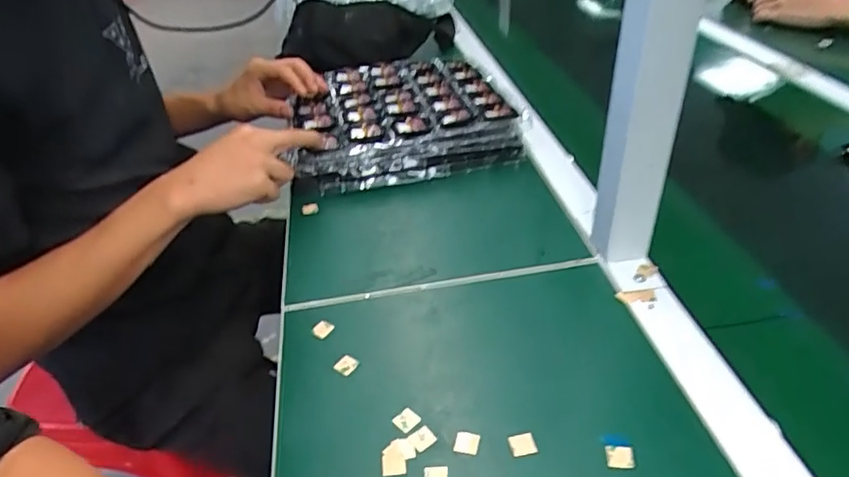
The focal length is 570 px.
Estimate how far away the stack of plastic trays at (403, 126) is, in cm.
76.1
